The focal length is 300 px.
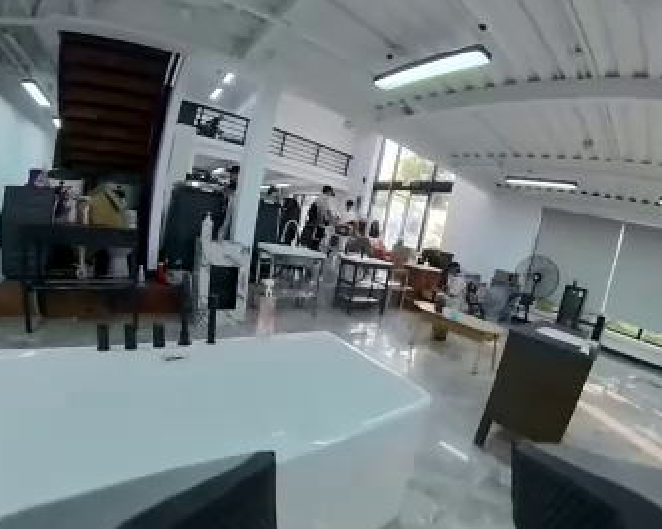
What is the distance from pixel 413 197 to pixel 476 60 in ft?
13.163

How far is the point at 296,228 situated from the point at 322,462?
3423 mm

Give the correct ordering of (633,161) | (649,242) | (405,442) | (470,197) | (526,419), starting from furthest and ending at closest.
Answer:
1. (470,197)
2. (649,242)
3. (633,161)
4. (526,419)
5. (405,442)

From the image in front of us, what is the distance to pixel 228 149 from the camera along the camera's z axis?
825.1cm

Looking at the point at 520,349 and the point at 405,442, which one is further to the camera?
the point at 520,349

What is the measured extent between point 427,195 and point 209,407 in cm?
540.7

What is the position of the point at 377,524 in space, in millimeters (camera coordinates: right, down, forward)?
(136, 971, 866)

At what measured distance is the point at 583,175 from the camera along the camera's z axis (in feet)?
10.923

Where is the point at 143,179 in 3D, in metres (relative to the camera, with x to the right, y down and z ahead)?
(-2.335, -1.088, 3.549)

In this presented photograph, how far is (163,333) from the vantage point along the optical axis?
3.490ft

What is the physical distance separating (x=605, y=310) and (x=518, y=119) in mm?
3615

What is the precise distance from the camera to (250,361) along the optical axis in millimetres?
1216

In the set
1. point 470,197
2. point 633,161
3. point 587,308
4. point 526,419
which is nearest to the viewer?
point 526,419

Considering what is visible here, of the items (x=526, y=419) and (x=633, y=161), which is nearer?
(x=526, y=419)

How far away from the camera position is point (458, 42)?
2.111 meters

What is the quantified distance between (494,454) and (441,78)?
3.366 m

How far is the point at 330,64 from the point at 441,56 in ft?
4.931

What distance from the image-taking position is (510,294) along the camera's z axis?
5.083 meters

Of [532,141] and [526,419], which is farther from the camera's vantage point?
[532,141]

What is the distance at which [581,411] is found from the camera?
1854mm

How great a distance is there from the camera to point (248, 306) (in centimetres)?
361.4

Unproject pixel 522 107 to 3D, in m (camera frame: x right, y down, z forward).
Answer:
(1.984, -1.794, 2.711)

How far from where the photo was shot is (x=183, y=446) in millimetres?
1013
